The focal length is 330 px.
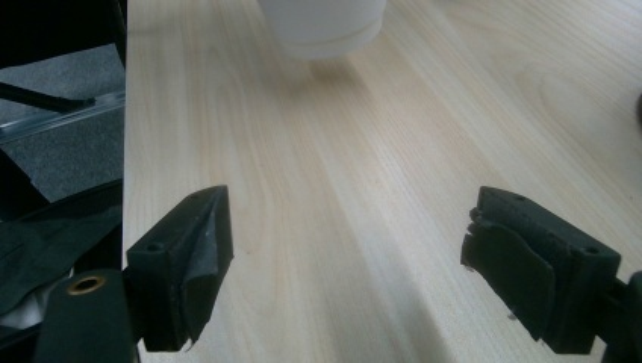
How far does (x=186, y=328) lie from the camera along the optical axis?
6.8 cm

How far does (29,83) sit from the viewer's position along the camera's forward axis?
134.2 centimetres

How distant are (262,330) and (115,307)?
0.090m

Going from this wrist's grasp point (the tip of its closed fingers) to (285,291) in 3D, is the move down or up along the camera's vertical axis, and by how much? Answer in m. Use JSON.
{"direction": "down", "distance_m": 0.041}

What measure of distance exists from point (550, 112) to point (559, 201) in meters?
0.061

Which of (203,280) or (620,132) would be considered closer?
(203,280)

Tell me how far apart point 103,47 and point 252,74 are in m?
1.604

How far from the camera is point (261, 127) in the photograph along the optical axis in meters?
0.200

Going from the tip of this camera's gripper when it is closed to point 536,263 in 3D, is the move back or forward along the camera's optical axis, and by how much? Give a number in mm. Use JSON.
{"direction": "back", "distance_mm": 41}

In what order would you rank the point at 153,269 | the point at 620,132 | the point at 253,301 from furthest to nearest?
the point at 620,132
the point at 253,301
the point at 153,269

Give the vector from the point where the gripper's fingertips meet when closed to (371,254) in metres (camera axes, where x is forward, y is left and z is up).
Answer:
(0.037, -0.014, -0.027)

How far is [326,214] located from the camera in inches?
6.42

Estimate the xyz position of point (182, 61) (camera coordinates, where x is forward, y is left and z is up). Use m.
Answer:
(0.244, 0.103, 0.090)

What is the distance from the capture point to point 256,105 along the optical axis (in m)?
0.212

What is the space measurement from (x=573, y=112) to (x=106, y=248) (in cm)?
35.1

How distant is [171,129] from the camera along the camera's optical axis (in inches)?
8.10

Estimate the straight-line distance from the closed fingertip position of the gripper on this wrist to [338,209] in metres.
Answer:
0.052

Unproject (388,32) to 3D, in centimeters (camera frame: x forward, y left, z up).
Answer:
(24.3, -5.0, 11.0)

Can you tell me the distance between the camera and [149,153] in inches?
7.71

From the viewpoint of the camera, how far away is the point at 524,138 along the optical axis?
0.584 ft

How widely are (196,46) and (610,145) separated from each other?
0.904ft

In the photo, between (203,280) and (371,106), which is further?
(371,106)

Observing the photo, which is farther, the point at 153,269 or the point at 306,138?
the point at 306,138

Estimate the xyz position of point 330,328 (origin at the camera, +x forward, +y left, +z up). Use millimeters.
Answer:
(133, -4, -60)

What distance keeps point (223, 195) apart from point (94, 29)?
1.450 m

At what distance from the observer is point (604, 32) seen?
0.727 ft

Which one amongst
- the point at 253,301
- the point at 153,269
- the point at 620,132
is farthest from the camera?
the point at 620,132
